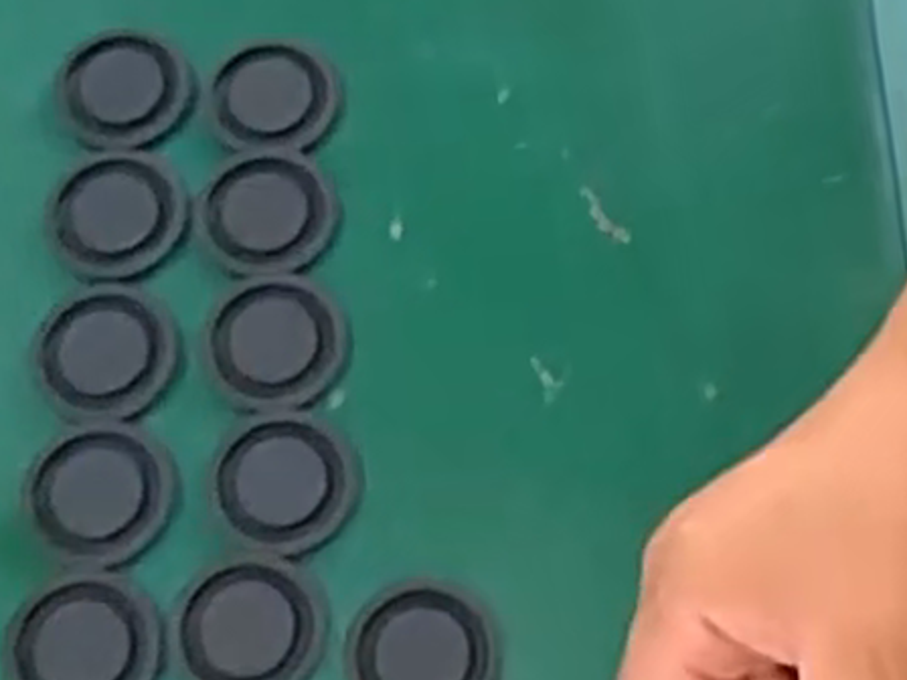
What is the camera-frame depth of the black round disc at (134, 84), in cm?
54.8
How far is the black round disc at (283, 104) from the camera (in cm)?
54.8
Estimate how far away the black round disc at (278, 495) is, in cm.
49.8
